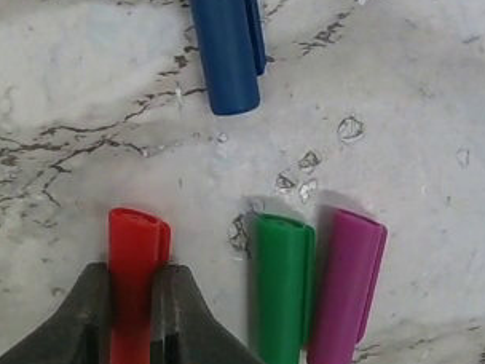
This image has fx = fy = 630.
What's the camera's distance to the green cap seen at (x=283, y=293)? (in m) 0.149
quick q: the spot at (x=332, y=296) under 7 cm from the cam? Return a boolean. false
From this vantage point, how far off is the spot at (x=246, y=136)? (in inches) 5.7
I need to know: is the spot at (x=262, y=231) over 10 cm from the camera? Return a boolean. true
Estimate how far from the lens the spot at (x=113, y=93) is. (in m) 0.138
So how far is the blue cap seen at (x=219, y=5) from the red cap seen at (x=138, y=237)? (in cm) 5.3
